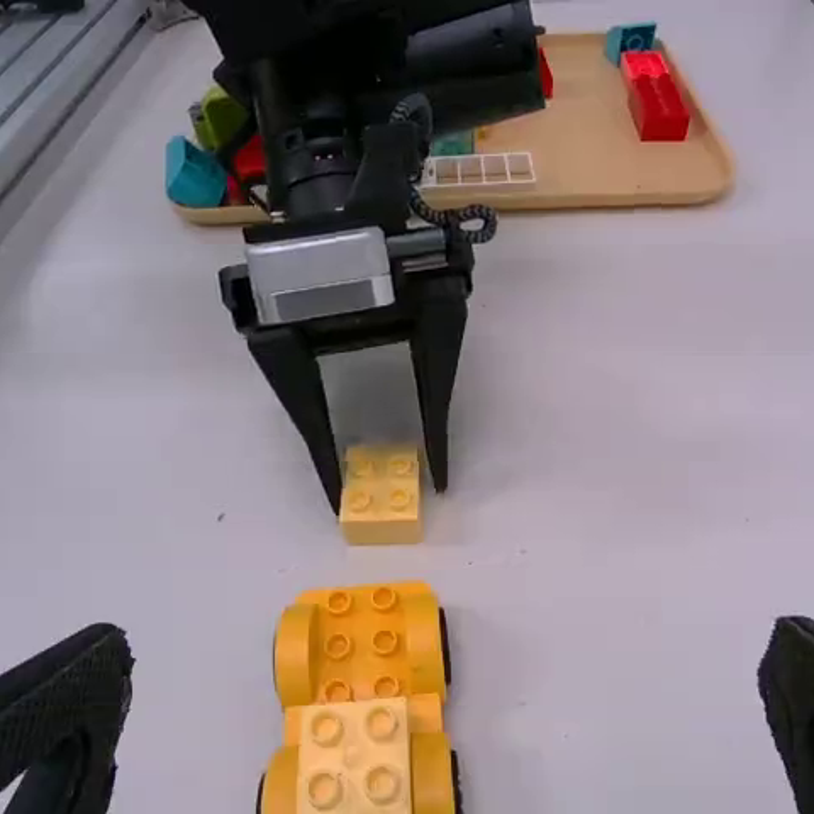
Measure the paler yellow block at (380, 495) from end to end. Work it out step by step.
True size: about 4.0 cm
Endpoints: (380, 448), (380, 543)
Size in the image = 543 - 448 = 95 px
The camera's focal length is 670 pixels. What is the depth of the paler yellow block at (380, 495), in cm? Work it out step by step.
Distance = focal length * true size / size in the image = 670 * 4.0 / 95 = 28.2 cm
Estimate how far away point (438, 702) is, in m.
0.217
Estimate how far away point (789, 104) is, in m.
0.517
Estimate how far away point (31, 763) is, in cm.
7.4
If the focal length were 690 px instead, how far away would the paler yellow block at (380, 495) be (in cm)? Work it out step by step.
Distance = focal length * true size / size in the image = 690 * 4.0 / 95 = 29.1 cm
